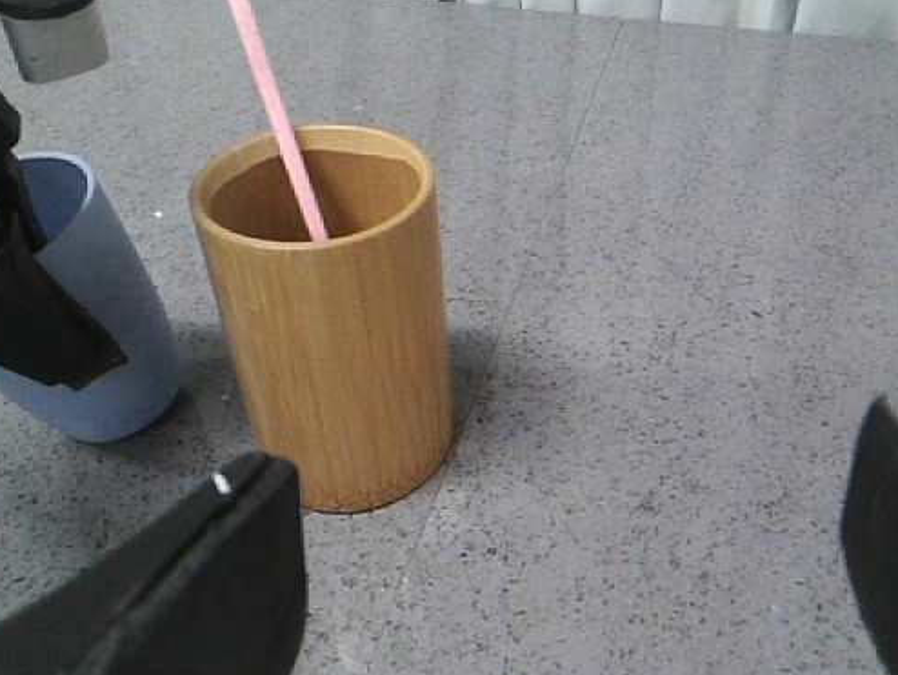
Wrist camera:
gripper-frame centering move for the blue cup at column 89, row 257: 0.171 metres left, then 0.041 metres down
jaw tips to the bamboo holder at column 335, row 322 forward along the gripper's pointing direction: 0.174 metres
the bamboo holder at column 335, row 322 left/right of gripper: Left
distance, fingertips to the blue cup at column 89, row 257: 0.273 metres
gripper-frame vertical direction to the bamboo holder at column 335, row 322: Down
